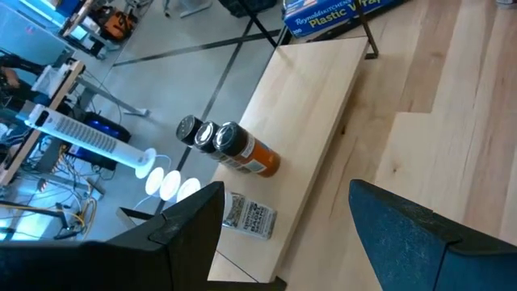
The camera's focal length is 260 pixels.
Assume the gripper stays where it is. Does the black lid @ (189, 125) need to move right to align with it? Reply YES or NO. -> YES
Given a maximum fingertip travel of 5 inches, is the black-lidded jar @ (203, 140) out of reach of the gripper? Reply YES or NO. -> YES
